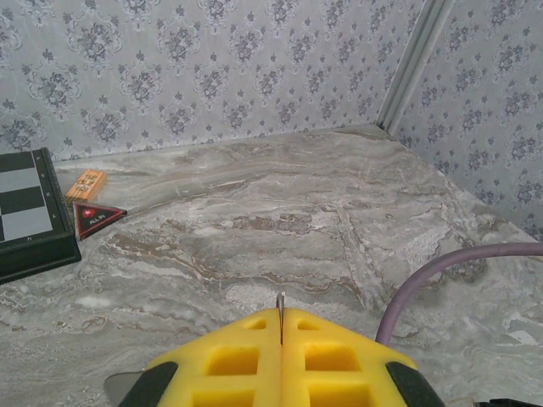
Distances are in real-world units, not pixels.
distance from the point at 220,168 to the point at 355,300? Round it.
approx. 0.30 m
is the point at 273,236 more distant from the lens than the point at 220,168
Write 1 for yes and 0 for no.
0
The point at 355,300 closer than 0.83 m to the lens? Write 1 for yes and 0 for no.
1
Which lies at the greater depth: the point at 438,337 or the point at 302,145?
the point at 302,145
Compute the depth of the point at 504,227 in camera coordinates. Round it.
approx. 0.59 m
